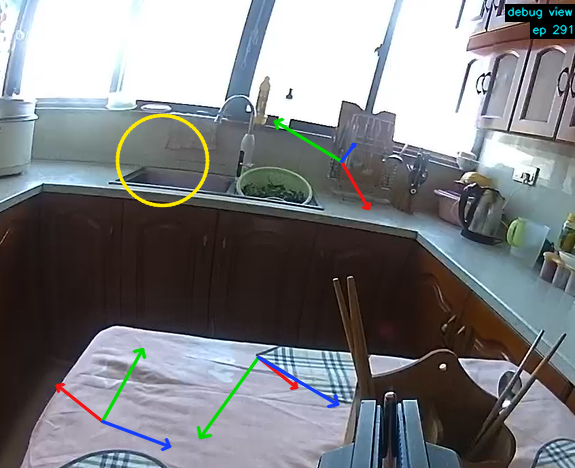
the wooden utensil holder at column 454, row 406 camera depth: 1.2 ft
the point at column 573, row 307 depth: 3.5 ft
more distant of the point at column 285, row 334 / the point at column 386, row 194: the point at column 386, row 194
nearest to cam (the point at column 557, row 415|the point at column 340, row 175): the point at column 557, row 415
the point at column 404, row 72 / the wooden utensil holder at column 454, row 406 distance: 7.0 ft
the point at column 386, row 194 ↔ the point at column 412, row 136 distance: 1.4 ft
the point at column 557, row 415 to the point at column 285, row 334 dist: 4.1 ft
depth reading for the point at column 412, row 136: 7.4 ft
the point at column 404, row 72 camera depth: 7.1 ft
